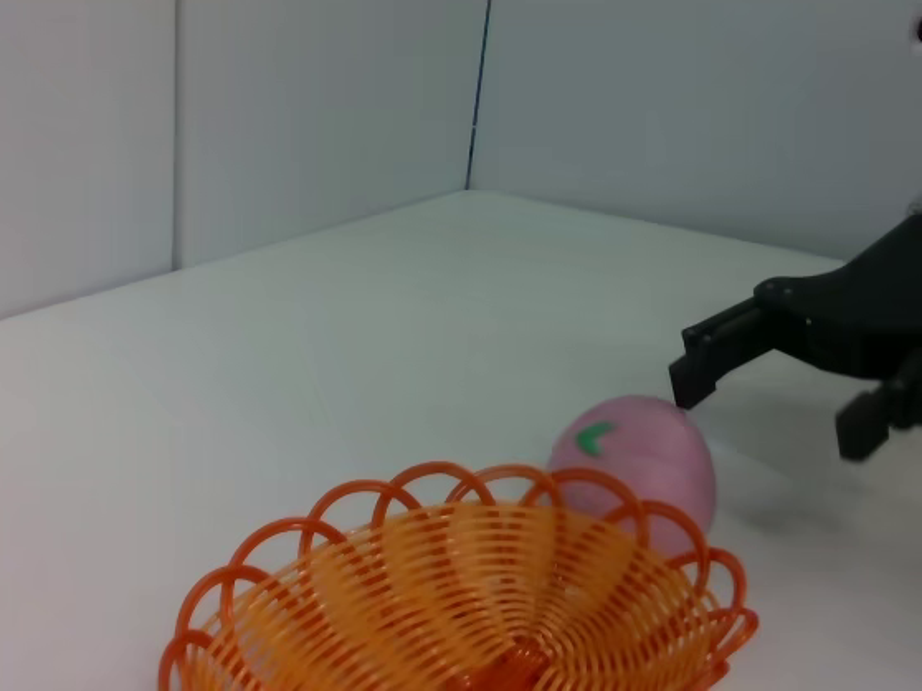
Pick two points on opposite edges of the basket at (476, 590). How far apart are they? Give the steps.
Real size ≈ 15.9 cm
Edge pixels: (207, 576), (744, 576)
Apparent size = 744 - 207 = 537 px
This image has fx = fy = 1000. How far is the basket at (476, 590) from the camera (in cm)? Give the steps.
Distance = focal length × real size / apparent size = 1000 × 15.9 / 537 = 29.6 cm
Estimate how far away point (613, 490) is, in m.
0.349
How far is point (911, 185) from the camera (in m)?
0.760
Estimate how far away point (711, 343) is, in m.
0.410
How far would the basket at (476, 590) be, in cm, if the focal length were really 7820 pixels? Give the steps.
Distance = focal length × real size / apparent size = 7820 × 15.9 / 537 = 231.5 cm
